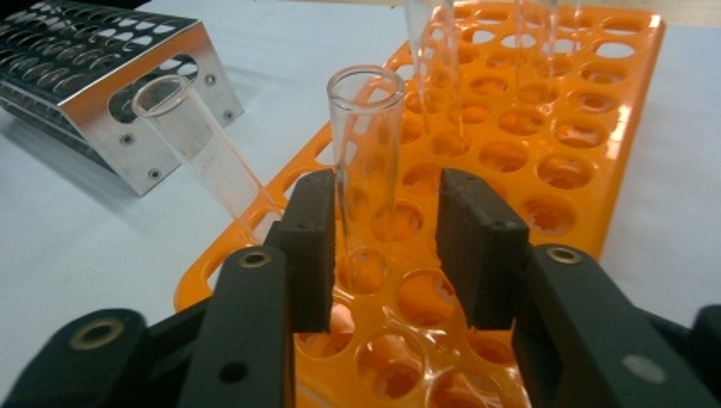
distance from camera to the point at (320, 301): 7.8 cm.
the point at (672, 97) z-depth: 21.8 cm.
the point at (419, 39) z distance from camera: 11.9 cm.
the point at (196, 28) depth (from camera): 24.1 cm.
